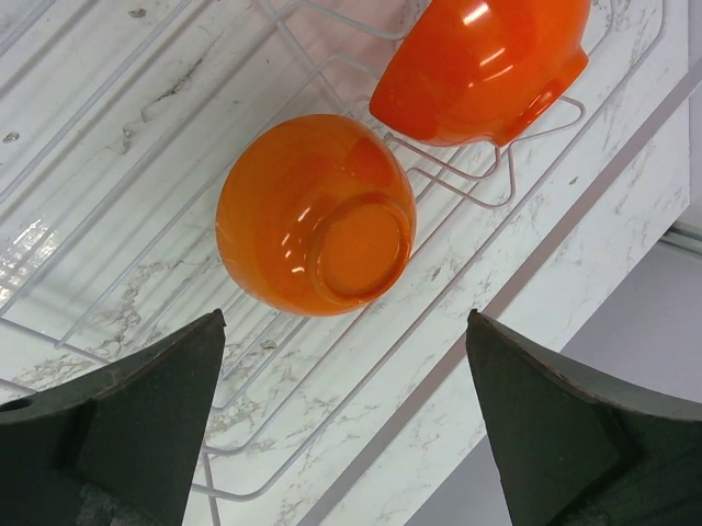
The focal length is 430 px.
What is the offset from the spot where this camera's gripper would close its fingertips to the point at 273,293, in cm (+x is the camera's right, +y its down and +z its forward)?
(-3.6, -0.6, 6.7)

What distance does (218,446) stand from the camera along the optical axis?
32.1 centimetres

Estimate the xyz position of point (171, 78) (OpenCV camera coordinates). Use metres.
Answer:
(-0.087, -0.091, 0.208)

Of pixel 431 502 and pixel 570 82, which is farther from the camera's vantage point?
pixel 431 502

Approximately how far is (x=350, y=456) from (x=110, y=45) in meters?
0.373

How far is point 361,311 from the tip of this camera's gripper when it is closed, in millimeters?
189

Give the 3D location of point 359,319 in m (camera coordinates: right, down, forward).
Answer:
(0.008, 0.043, 0.337)

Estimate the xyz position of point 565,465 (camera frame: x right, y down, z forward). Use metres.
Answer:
(0.042, 0.039, 0.082)

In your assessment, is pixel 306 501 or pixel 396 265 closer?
pixel 396 265

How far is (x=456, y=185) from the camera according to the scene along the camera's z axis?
335 millimetres

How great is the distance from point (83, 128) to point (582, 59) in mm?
226

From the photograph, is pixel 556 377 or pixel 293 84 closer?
pixel 556 377

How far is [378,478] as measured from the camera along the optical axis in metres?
0.451

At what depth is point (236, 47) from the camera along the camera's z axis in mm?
217

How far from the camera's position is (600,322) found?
601 mm

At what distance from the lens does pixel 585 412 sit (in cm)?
7.4

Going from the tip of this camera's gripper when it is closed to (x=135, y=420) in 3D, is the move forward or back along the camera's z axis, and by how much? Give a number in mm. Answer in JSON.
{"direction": "back", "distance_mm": 60}

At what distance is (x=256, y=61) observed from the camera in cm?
22.4

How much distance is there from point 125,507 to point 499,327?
105 millimetres

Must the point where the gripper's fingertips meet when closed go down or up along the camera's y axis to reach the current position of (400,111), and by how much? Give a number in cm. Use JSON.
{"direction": "up", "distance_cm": 8.8}

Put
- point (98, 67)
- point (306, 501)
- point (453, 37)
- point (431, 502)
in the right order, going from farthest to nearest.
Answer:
point (431, 502) > point (306, 501) > point (98, 67) > point (453, 37)

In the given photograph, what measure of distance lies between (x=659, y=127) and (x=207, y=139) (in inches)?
18.45

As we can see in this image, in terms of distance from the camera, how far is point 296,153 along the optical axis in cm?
20.9

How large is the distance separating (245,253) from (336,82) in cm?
11.8

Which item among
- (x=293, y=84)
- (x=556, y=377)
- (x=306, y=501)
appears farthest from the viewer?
(x=306, y=501)

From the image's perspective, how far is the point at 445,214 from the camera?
0.341 m

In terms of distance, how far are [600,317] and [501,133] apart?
521mm
